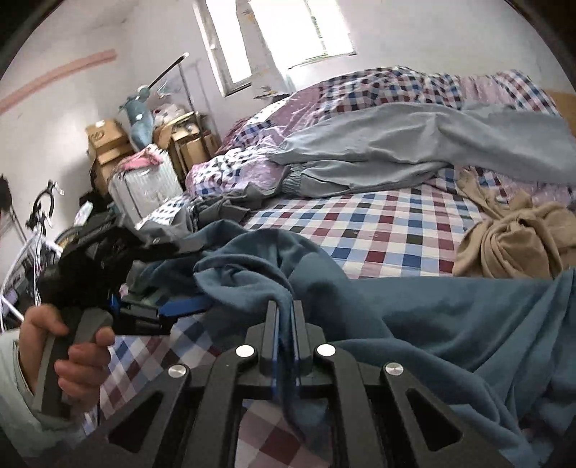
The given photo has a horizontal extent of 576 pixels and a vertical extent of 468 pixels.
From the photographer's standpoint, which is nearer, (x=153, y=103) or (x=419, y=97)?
(x=419, y=97)

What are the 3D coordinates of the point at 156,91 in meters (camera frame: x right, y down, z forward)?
(-1.050, -1.299, 1.236)

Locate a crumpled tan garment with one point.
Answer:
[511, 245]

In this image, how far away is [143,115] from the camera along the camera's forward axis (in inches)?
46.56

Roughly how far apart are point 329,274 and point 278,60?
1316 millimetres

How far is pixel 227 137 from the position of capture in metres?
1.105

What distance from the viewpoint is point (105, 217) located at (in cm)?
17.8

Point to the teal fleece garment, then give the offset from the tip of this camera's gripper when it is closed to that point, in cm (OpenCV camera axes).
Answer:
[432,317], offset (11.6, 1.7, 1.2)

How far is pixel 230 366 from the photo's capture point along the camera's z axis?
0.067 m

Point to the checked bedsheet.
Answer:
(378,230)

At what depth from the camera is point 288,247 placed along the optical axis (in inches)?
9.14

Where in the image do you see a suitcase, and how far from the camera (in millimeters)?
(143,187), 1127 millimeters

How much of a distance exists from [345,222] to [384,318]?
23.4 centimetres

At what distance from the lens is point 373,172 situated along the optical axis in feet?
1.580

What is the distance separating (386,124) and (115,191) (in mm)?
1516

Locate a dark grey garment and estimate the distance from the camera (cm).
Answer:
(223,205), 46.4 cm

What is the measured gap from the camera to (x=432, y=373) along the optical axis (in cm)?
9.8

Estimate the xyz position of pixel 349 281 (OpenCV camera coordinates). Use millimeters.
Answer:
(55, 26, 180)

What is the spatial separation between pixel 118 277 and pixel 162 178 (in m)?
1.347

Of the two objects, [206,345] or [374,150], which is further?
[374,150]

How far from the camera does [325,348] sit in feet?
0.247
